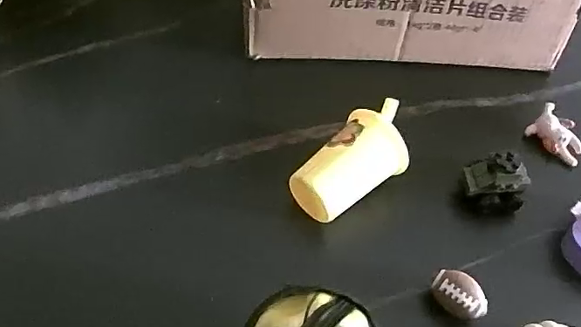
### Which would be the incorrect pick if the instruction was 'take the one on the right in this view', the mini football near (x=458, y=296) or the yellow cup near (x=347, y=177)?
the yellow cup

### Suppose a caption reads 'the mini football near (x=458, y=296) appears on the right side of the yellow cup near (x=347, y=177)'. Is the caption in error?
no

### In top-left-origin pixel coordinates, is the y of the toy tank near (x=492, y=186) minus the y of the mini football near (x=458, y=296) negative or positive?
negative

### In a top-to-bottom list of what's in the photo, would the toy tank near (x=492, y=186) be placed after the mini football near (x=458, y=296)?
no

### To shove the toy tank near (x=492, y=186) toward the middle of the image, which side of it do you press on, right or left?
right

